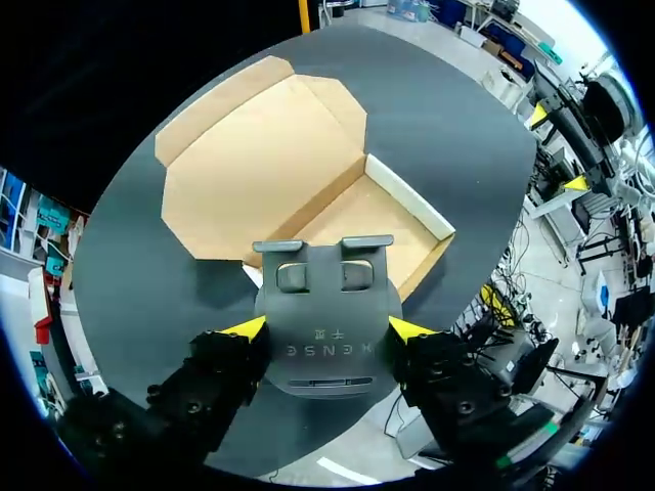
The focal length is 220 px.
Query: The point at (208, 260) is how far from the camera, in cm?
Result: 26.0 cm.
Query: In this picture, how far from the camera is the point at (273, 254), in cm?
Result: 10.0 cm.
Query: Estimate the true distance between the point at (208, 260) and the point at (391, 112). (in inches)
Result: 14.5 in.
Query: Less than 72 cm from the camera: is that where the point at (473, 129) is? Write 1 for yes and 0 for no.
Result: 1
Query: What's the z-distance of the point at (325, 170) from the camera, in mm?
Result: 232 mm.
